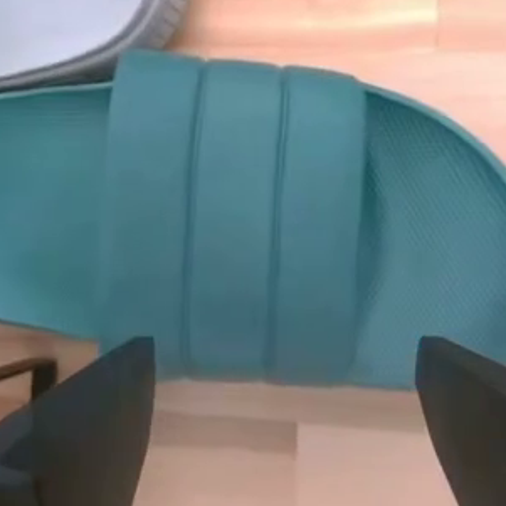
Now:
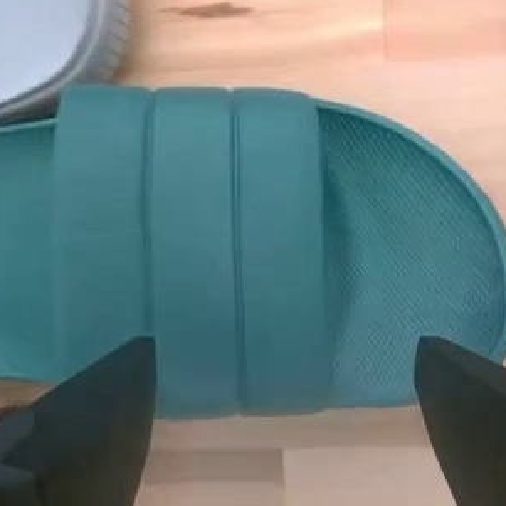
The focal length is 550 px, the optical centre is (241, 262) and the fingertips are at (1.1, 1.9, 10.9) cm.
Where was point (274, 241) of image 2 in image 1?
[313, 221]
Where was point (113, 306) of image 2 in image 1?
[151, 271]
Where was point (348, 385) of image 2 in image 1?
[368, 365]
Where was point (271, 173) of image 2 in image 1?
[315, 153]
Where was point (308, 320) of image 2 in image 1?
[338, 298]
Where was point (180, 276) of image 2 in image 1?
[218, 246]
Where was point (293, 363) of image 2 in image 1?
[319, 337]
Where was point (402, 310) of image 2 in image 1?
[429, 297]
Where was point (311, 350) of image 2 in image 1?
[338, 326]
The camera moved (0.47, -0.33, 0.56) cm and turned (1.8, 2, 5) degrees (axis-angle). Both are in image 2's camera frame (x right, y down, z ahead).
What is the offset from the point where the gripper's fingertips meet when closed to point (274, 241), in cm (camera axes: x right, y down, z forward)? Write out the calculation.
Same point in image 1: (313, 221)
Lens distortion: small
Without the rotation = (313, 221) rotated by (-1.8, -2, -5) degrees = (290, 233)
Parallax in x = 290 - 274 = 16 px
Pixels from centre = 290 - 241 = 49 px
Depth = (focal length * move right - pixels from centre * move ahead) / parallax = (550 * 0.47 - 49 * 0.56) / 16 = (258.5 - 27.44) / 16 = 231.06 / 16 = 14.4 cm
Right of the camera = (x - centre x) * depth / focal length = (274 - 241) * 14.4 / 550 = 0.9 cm
Down from the camera = (y - centre y) * depth / focal length = (241 - 262) * 14.4 / 550 = -0.5 cm
Offset = (right, down, depth) - fingertips = (0.9, -0.5, 14.4) - (1.1, 1.9, 10.9) = (-0.2, -2.4, 3.5) cm
Is that point where the fingertips would close? no
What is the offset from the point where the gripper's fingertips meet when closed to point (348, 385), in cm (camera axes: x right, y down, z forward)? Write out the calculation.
Same point in image 1: (368, 365)
Lens distortion: small
Without the rotation = (368, 365) rotated by (-1.8, -2, -5) degrees = (358, 371)
Parallax in y = 371 - 385 = -14 px
Pixels from centre = 371 - 262 = 109 px
Depth = (focal length * move down - pixels from centre * move ahead) / parallax = (550 * (-0.33) - 109 * 0.56) / (-14) = (-181.5 - 61.04) / (-14) = -242.54 / (-14) = 17.3 cm
Right of the camera = (x - centre x) * depth / focal length = (348 - 241) * 17.3 / 550 = 3.4 cm
Down from the camera = (y - centre y) * depth / focal length = (385 - 262) * 17.3 / 550 = 3.9 cm
Offset = (right, down, depth) - fingertips = (3.4, 3.9, 17.3) - (1.1, 1.9, 10.9) = (2.3, 2.0, 6.4) cm
Is that point where the fingertips would close? no
